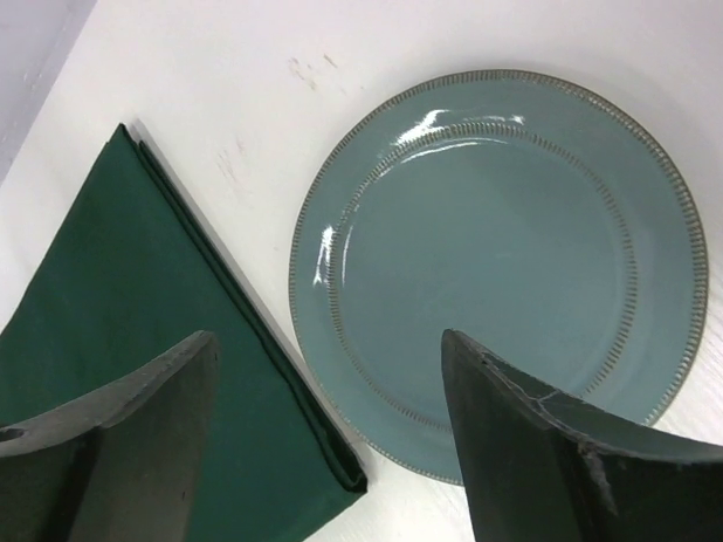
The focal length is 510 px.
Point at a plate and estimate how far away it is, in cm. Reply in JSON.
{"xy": [497, 223], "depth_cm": 27.3}
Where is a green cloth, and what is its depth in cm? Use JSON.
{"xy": [132, 286], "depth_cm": 43.3}
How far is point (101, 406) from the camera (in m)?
0.088
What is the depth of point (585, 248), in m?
0.249
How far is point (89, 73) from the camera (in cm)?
47.7
